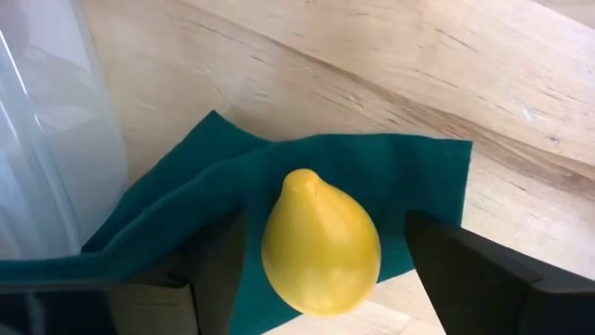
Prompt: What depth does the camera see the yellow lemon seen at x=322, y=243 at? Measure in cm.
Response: 10.3 cm

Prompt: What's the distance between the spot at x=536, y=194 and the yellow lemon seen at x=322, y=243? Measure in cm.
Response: 10.0 cm

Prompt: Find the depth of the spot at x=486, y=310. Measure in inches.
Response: 2.8 in

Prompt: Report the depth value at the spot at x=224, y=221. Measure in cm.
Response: 9.0 cm

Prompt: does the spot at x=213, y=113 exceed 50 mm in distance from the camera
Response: Yes

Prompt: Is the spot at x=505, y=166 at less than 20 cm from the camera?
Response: Yes

